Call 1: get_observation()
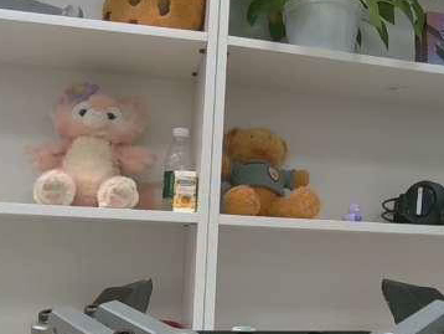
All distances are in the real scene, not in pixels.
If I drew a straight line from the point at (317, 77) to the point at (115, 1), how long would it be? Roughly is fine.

As the crow flies, the point at (317, 77) to the point at (115, 1) is 48 cm.

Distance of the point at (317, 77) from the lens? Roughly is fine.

Along the camera's viewing axis, the point at (317, 77) is 110 cm out.

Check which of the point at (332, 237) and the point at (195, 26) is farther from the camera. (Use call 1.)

Comparing the point at (332, 237) with the point at (195, 26), the object at greater depth is the point at (332, 237).

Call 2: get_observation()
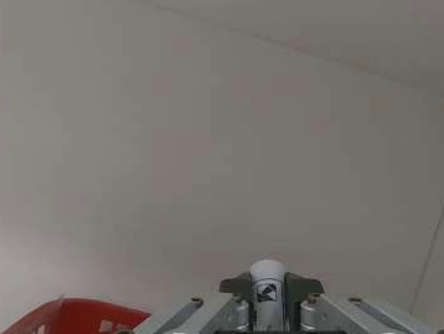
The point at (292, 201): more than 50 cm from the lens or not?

no

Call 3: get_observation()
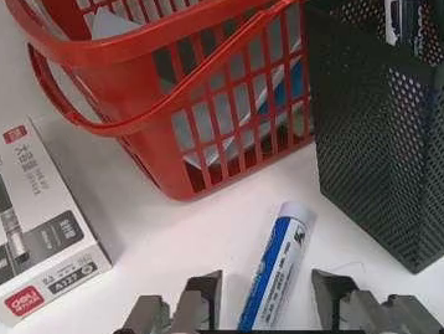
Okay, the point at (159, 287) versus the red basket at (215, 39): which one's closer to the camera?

From the camera's viewpoint, the closer of the point at (159, 287) and the red basket at (215, 39) is the red basket at (215, 39).

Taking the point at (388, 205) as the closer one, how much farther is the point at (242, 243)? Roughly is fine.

The camera's distance to the point at (242, 243) is greater than its distance to the point at (388, 205) by 4 cm.

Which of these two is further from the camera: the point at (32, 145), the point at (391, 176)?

Of the point at (32, 145) and the point at (391, 176), the one farther from the camera is the point at (32, 145).

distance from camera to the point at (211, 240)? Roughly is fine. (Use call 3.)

The distance from the camera to the point at (211, 240) is 26 cm.

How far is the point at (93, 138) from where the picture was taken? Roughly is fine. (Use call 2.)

From the lens, the point at (93, 138) is about 35 cm away.

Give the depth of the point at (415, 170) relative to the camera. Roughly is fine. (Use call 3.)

In camera coordinates, the point at (415, 170) has a depth of 18 cm.

